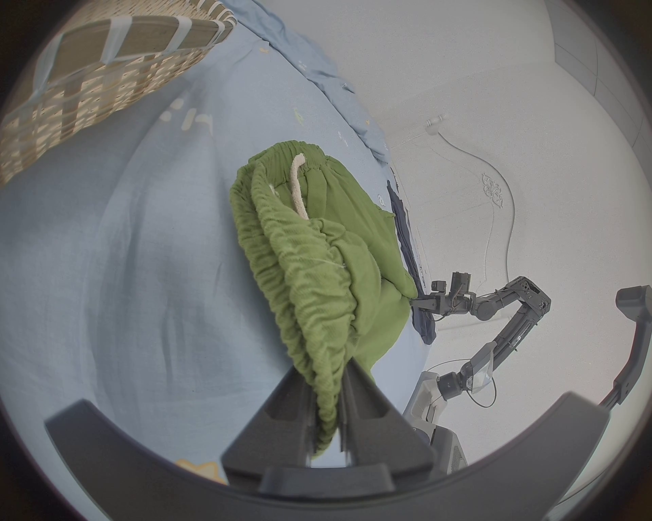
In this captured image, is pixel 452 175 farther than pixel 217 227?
Yes

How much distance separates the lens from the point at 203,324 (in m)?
0.085

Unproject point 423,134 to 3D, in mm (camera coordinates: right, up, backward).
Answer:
(712, 930, -1017)

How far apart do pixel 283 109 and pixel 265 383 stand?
0.341 meters

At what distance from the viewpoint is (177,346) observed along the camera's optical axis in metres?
0.069

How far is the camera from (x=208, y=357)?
8.1 centimetres

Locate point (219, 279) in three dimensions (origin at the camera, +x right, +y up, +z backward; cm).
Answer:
(-6.8, -1.2, -10.1)

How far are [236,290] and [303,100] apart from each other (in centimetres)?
40.5

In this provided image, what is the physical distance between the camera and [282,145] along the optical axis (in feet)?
0.406

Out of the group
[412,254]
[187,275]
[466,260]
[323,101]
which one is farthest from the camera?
[466,260]

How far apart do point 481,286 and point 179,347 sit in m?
1.093

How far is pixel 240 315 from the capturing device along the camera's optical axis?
0.106 meters

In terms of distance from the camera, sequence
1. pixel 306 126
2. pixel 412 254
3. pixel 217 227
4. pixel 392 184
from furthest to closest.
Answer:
pixel 392 184 > pixel 412 254 > pixel 306 126 > pixel 217 227

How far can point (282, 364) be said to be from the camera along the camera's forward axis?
11.9 centimetres

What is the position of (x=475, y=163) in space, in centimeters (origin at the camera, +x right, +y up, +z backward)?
(91.0, 59.3, -78.0)

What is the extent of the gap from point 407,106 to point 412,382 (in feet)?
6.469

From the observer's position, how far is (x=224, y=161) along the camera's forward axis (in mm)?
121

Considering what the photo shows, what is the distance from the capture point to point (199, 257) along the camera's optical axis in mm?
93

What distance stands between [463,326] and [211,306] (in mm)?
1057

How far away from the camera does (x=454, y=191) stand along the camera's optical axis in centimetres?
85.8

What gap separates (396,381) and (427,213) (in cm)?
97.4

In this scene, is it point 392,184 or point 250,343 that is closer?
point 250,343

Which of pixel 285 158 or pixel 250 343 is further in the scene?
pixel 285 158
